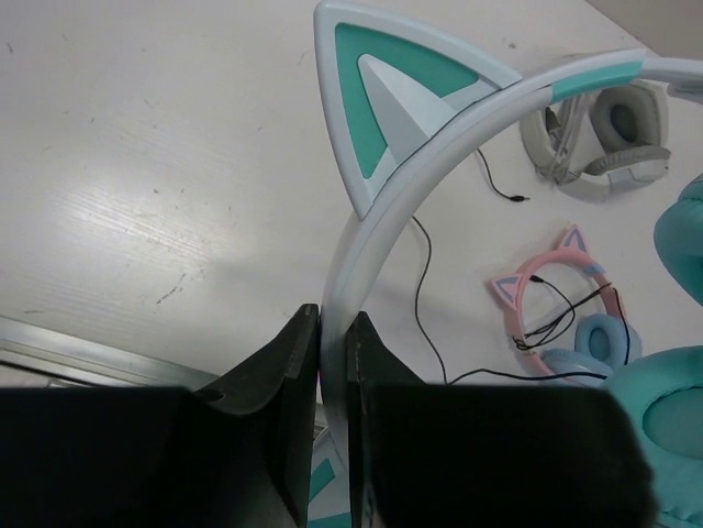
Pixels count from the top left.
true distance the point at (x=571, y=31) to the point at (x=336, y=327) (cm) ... 73.5
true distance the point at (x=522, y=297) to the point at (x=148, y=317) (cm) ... 46.8
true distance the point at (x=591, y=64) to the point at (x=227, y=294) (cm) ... 41.2
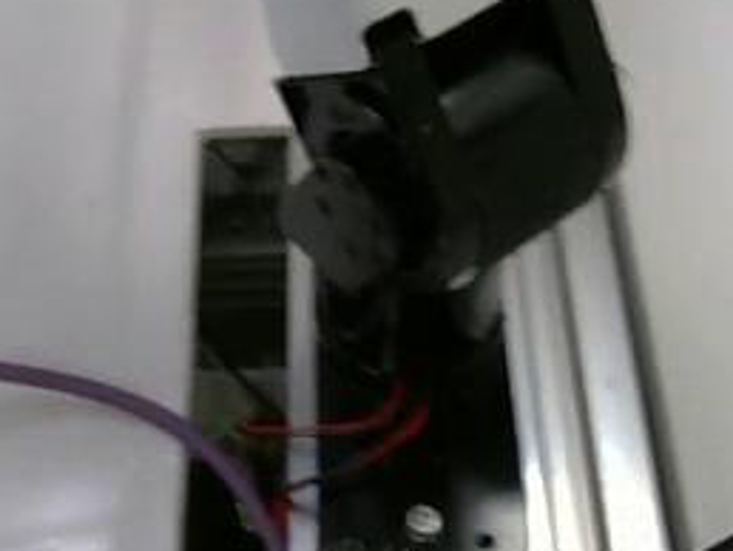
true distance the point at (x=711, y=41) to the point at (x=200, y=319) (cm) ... 26.4
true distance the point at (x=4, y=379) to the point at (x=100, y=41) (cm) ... 17.4
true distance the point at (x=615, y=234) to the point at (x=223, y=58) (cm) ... 18.5
